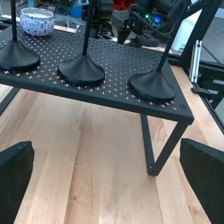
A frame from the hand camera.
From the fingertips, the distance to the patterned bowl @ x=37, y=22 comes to 322 millimeters.
